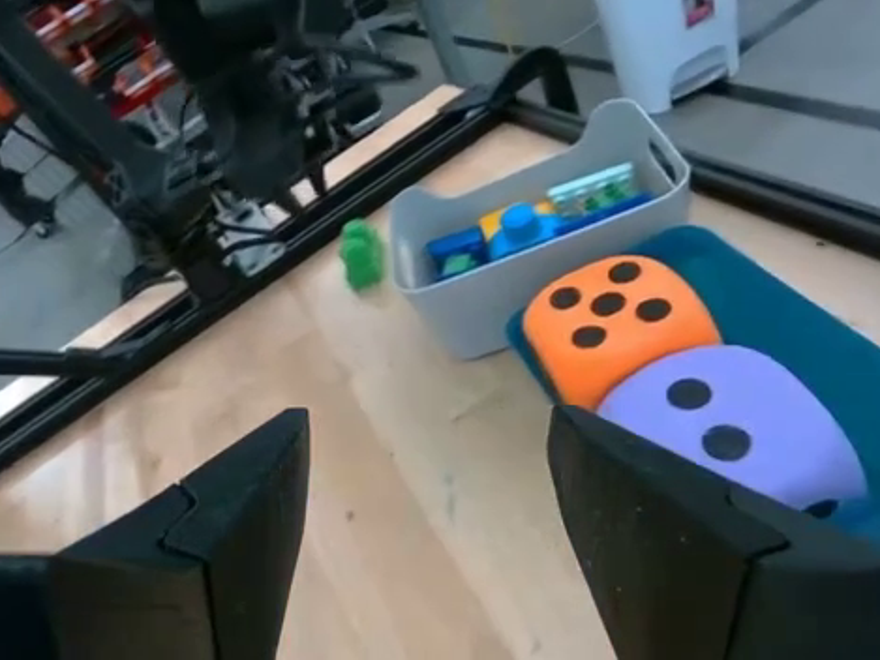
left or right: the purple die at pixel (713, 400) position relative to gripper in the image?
right

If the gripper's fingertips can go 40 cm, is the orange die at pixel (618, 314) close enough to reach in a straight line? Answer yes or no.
yes

